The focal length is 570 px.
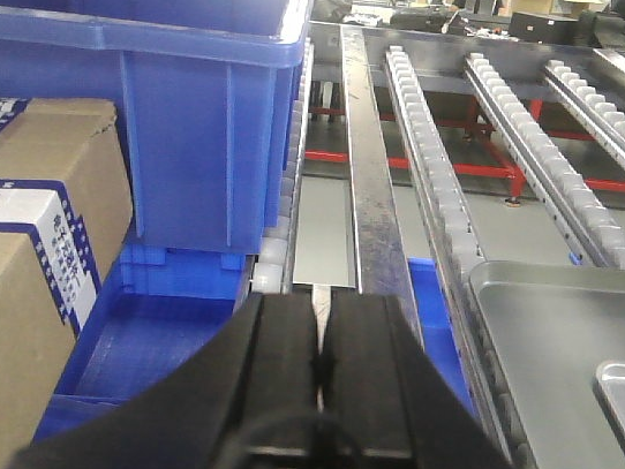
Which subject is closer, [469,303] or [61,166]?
[61,166]

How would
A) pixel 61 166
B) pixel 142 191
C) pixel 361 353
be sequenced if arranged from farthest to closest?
pixel 142 191, pixel 61 166, pixel 361 353

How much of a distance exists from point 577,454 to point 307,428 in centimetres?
30.6

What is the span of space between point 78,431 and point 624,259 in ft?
1.770

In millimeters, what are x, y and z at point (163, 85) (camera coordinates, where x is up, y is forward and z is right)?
(92, 353, -92)

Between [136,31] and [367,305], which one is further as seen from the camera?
[136,31]

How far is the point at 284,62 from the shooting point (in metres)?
0.335

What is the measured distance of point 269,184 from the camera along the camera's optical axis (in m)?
0.419

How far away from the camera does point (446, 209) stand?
1.812ft

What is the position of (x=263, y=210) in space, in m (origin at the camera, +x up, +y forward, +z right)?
(0.019, 0.438, -0.037)

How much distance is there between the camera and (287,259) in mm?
485

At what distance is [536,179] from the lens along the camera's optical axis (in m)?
0.683

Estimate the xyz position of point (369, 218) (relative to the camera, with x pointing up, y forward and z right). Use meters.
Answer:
(0.014, 0.486, 0.048)

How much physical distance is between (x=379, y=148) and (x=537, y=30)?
0.708 m

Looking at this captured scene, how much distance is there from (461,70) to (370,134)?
16.11 inches

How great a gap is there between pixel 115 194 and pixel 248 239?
4.07 inches

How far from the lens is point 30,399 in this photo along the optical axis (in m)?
0.279

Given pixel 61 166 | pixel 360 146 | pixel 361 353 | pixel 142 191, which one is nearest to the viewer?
pixel 361 353

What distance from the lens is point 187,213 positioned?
41.8cm

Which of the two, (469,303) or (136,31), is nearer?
(136,31)

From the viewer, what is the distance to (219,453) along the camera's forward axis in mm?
66

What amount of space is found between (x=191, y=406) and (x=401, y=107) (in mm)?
780

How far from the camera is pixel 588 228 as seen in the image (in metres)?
0.561
